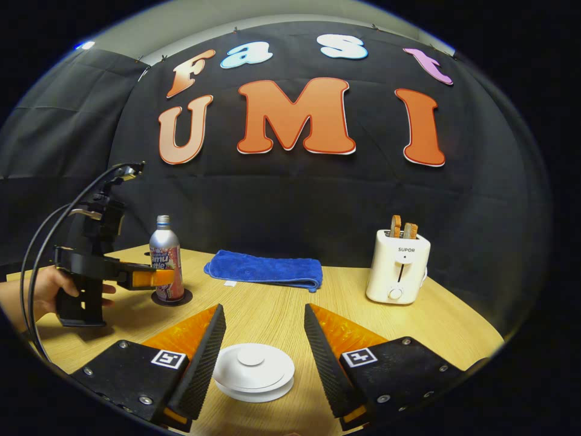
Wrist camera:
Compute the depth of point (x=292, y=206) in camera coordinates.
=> 0.581m.
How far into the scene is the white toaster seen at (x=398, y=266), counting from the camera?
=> 0.338m.
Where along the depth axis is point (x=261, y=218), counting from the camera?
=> 0.605m.
